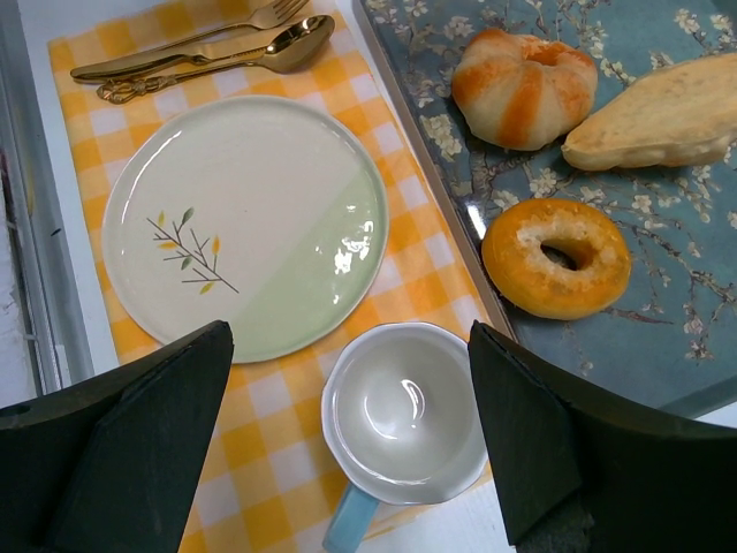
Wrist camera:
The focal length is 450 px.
[INFO] depth at the point at (289, 265): 33.0 cm.
[INFO] depth reading for the point at (694, 165): 32.9 cm.
[INFO] the point at (401, 194) distance from the point at (397, 515): 22.7 cm.
[INFO] the point at (492, 395) distance to camera: 12.6 cm.
[INFO] the point at (401, 194) range from camera: 34.6 cm.
[INFO] spatial distance the point at (182, 85) to the point at (492, 395): 37.0 cm.
